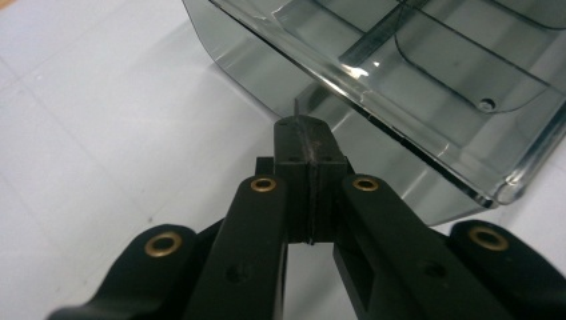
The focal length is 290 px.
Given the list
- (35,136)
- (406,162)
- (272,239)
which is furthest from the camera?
(35,136)

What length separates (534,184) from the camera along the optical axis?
0.370 feet

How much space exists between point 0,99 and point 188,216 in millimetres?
113

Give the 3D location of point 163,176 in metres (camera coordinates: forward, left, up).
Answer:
(0.119, 0.050, -0.006)

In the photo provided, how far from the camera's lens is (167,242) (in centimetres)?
6.0

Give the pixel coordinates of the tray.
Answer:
(427, 86)

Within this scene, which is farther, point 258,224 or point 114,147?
point 114,147

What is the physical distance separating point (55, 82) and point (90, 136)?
0.130 ft

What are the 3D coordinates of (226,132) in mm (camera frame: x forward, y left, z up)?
(126, 25, 13)

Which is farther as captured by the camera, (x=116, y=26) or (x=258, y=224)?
(x=116, y=26)

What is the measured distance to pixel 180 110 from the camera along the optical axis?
0.131 metres

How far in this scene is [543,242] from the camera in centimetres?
10.4

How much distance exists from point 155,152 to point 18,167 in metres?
0.059

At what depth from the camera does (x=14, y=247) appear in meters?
0.110

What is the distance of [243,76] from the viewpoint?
13.6 centimetres

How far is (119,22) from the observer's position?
153 millimetres

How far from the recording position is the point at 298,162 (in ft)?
0.273
